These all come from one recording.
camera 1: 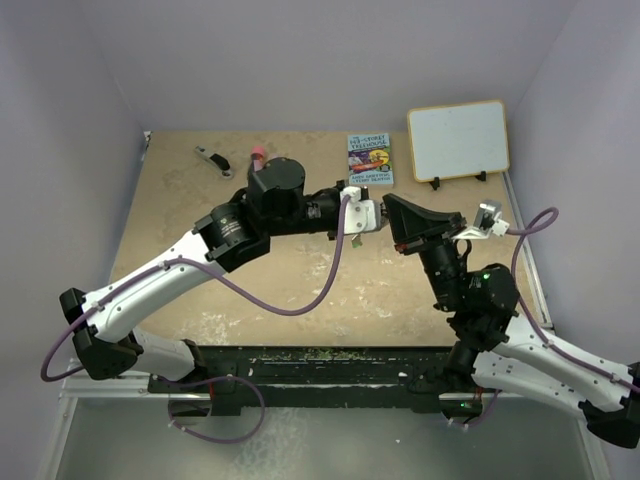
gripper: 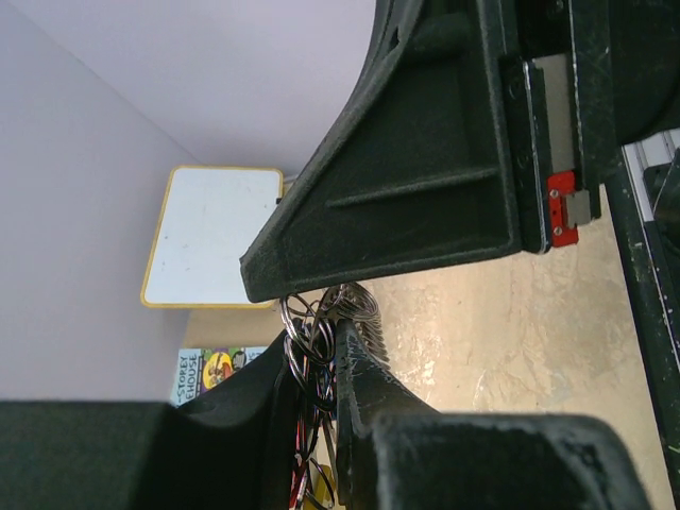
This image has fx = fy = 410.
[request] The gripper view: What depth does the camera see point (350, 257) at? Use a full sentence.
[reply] The camera depth at point (350, 257) is 4.8 in.
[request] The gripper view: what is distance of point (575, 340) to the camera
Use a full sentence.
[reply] Relative to the camera, point (575, 340) sits at a depth of 17.9 in.
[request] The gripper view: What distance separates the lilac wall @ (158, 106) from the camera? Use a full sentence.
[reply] The estimated depth of the lilac wall @ (158, 106) from the camera is 29.7 in.
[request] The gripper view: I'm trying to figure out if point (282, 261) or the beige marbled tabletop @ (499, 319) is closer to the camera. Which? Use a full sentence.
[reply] Comparing point (282, 261) with the beige marbled tabletop @ (499, 319), the nearer to the camera is point (282, 261).
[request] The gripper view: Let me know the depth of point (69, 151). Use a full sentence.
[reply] Point (69, 151) sits 25.4 in from the camera.
